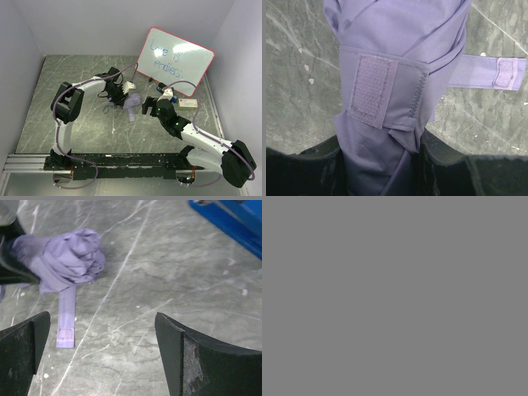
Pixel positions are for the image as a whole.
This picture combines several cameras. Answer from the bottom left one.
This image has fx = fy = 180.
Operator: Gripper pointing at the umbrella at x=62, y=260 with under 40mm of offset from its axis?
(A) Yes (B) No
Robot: (B) No
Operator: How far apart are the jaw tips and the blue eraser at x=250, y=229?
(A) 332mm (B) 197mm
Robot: (B) 197mm
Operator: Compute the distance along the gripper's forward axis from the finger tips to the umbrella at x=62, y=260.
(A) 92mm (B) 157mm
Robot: (A) 92mm
